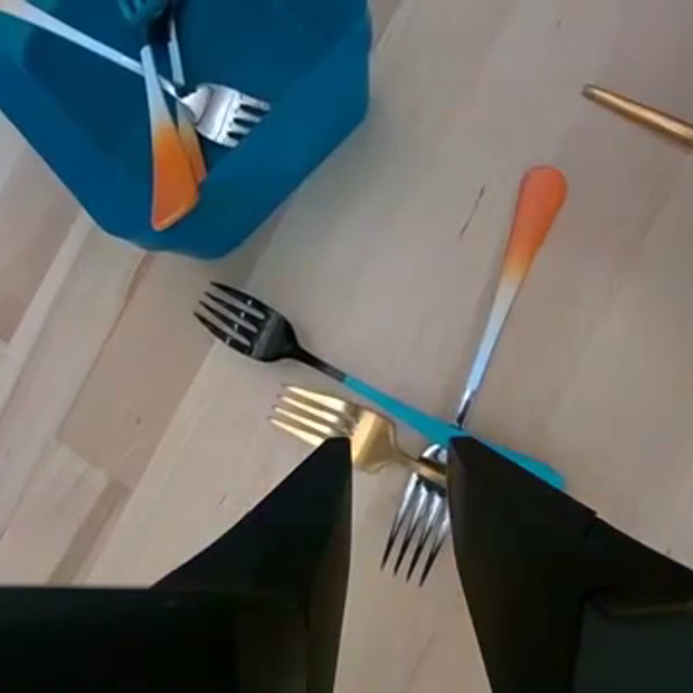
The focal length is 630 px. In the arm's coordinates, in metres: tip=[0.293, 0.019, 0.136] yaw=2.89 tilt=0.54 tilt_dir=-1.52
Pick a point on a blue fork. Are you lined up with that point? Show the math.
Blue fork: pixel (389, 405)
Where the gripper would land: (431, 458)
Gap right in the image ~ -0.016 m
Gap up in the image ~ 0.022 m
Image right, in the arm's axes = (cos(yaw), sin(yaw)) = (cos(2.89), sin(2.89)) = (-0.969, 0.249)
Image up, in the arm's axes = (-sin(yaw), cos(yaw)) = (-0.249, -0.969)
Move = gap right * image right + gap up * image up = -0.016 * (-0.969, 0.249) + 0.022 * (-0.249, -0.969) = (0.010, -0.025) m
Target = tip + move = (0.293, 0.019) + (0.010, -0.025) = (0.303, -0.006) m
Distance to move = sqrt(0.010**2 + (-0.025)**2) = 0.027 m
Lined up (within 0.02 m)? 0.027 >= 0.02, so no
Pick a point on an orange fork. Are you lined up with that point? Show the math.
Orange fork: pixel (499, 330)
Where the gripper would land: (431, 458)
Gap right in the image ~ 0.029 m
Gap up in the image ~ 0.052 m
Image right, in the arm's axes = (cos(yaw), sin(yaw)) = (cos(2.89), sin(2.89)) = (-0.969, 0.249)
Image up, in the arm's axes = (-sin(yaw), cos(yaw)) = (-0.249, -0.969)
Move = gap right * image right + gap up * image up = 0.029 * (-0.969, 0.249) + 0.052 * (-0.249, -0.969) = (-0.041, -0.043) m
Target = tip + move = (0.293, 0.019) + (-0.041, -0.043) = (0.252, -0.024) m
Distance to move = sqrt((-0.041)**2 + (-0.043)**2) = 0.059 m
Lined up (within 0.02 m)? 0.059 >= 0.02, so no
